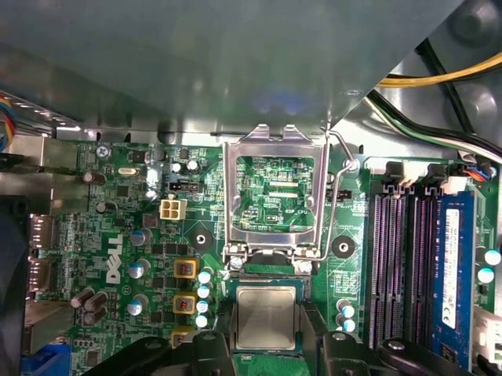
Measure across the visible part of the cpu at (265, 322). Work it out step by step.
True size ≈ 3.3 cm
Edge pixels: (265, 350), (266, 286)
Size in pixels = sqrt((266 - 265)^2 + (350 - 286)^2) = 64 px
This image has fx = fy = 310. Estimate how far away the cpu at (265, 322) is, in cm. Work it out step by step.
Distance = focal length * true size / size in pixels = 310 * 3.3 / 64 = 16.0 cm
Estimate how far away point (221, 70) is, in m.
0.088
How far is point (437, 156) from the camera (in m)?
0.172
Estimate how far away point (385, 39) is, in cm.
6.6
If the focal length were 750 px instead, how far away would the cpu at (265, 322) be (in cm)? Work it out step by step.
Distance = focal length * true size / size in pixels = 750 * 3.3 / 64 = 38.7 cm
